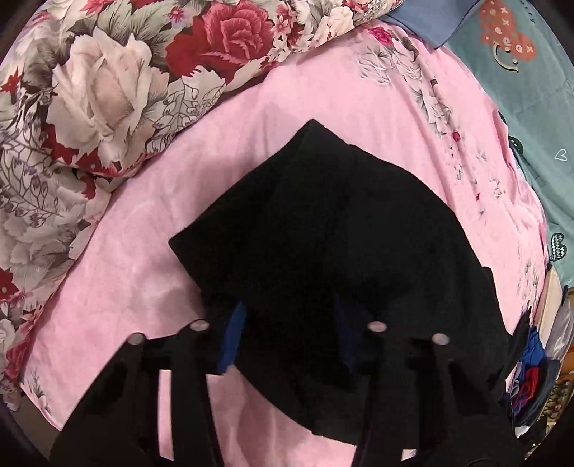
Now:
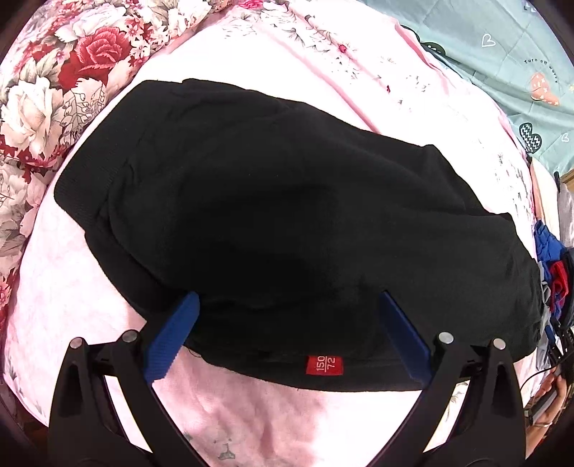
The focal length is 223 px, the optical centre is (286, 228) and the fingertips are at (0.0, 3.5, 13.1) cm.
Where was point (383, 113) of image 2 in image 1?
[469, 227]
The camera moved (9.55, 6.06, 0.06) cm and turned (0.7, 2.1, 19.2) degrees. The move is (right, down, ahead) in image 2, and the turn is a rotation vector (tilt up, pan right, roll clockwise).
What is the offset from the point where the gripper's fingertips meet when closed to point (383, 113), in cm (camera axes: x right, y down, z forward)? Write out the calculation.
Same point in image 1: (469, 227)
Lens distortion: too large to triangulate
Depth by eye ≈ 21.7 cm
Right of the camera ≈ 11.3 cm
Down from the camera ≈ -13.5 cm
From the fingertips = (right, down, depth) - fingertips = (11.3, -13.5, 21.7) - (0.0, 3.5, 13.1) = (11.3, -17.0, 8.6) cm
Would the fingertips close on that exact spot? no
